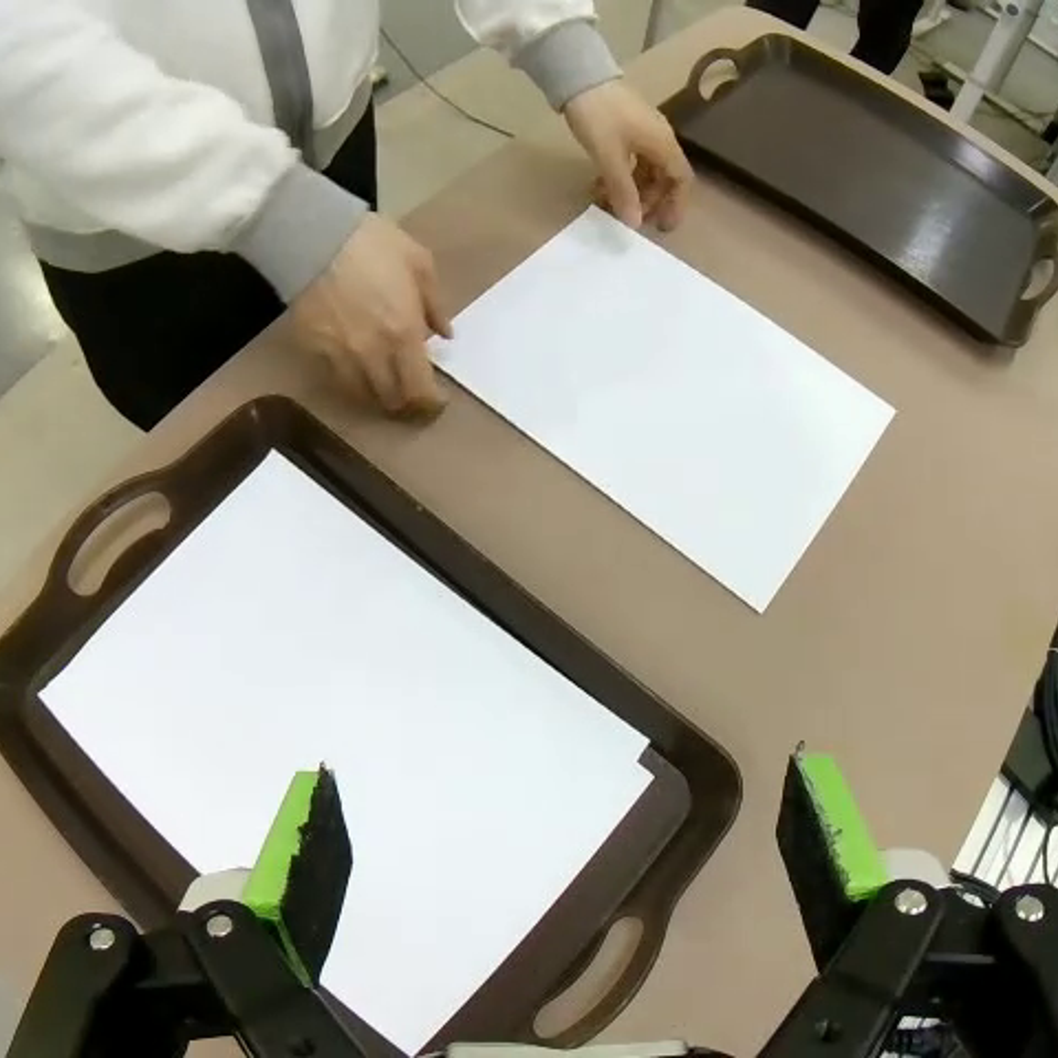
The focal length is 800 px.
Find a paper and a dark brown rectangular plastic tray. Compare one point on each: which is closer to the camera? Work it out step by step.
Paper: pixel (662, 386), depth ≈ 55.0 cm
Dark brown rectangular plastic tray: pixel (803, 131), depth ≈ 70.1 cm
Compare the depths: 55.0 < 70.1
Answer: paper
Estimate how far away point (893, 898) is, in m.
0.088
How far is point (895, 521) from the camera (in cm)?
52.5
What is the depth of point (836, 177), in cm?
67.3
